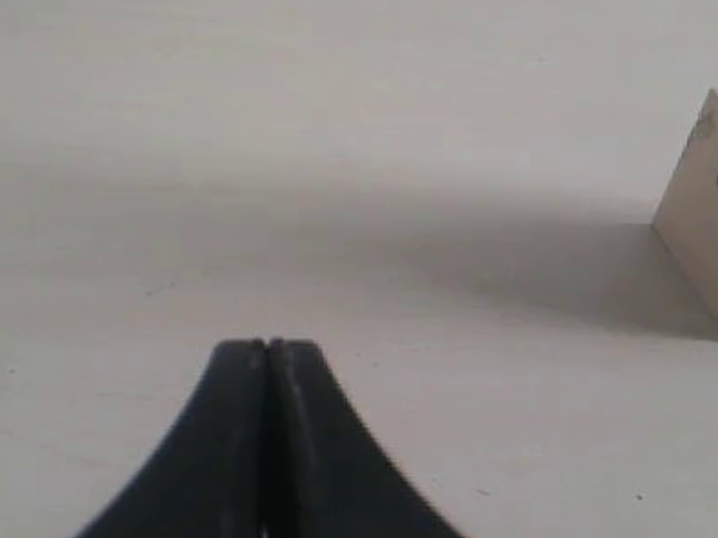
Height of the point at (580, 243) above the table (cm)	0
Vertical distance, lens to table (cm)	26
